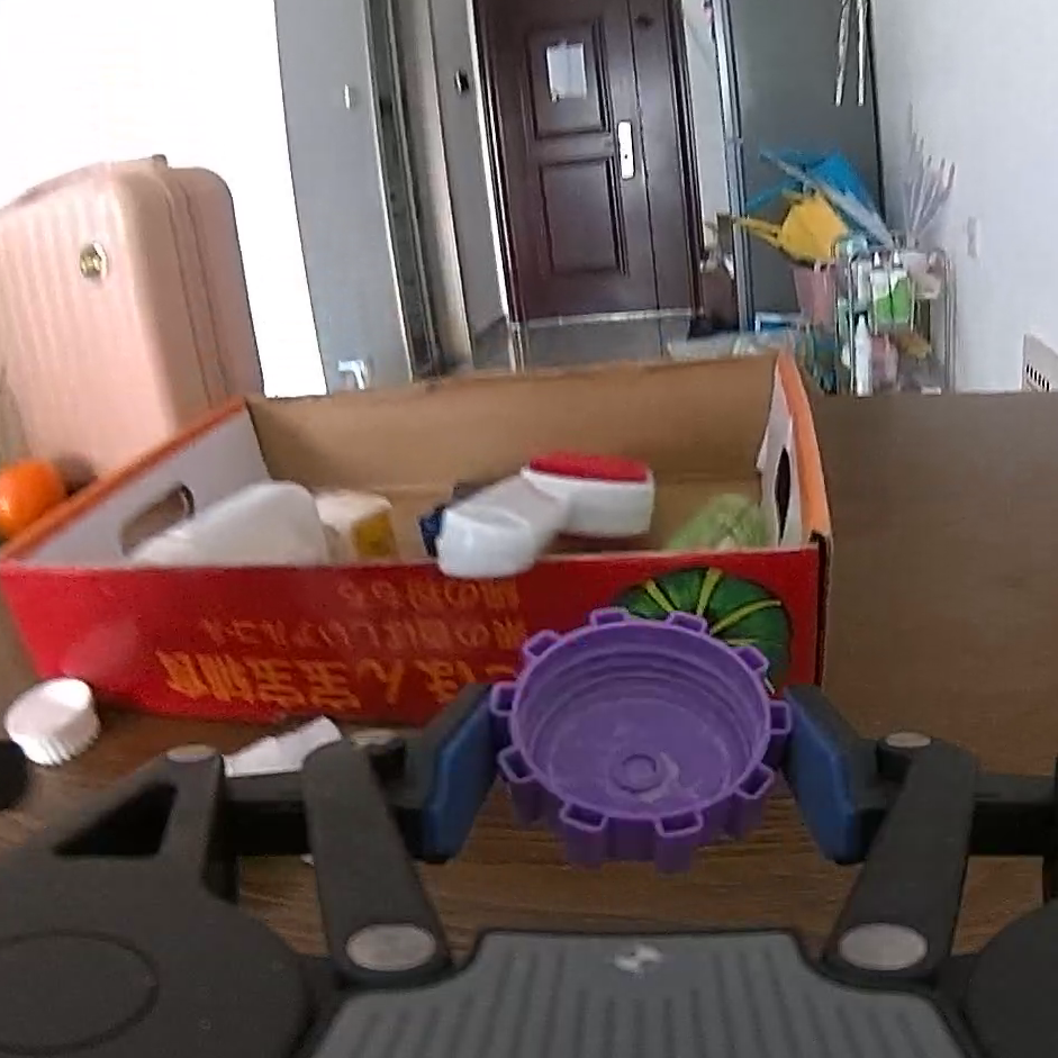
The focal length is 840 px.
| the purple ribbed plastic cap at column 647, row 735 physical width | 4.3 centimeters |
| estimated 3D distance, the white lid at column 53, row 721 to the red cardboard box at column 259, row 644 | 10.9 centimeters |
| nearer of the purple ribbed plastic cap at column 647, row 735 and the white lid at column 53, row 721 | the purple ribbed plastic cap |
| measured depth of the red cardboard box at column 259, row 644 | 26.3 centimeters |
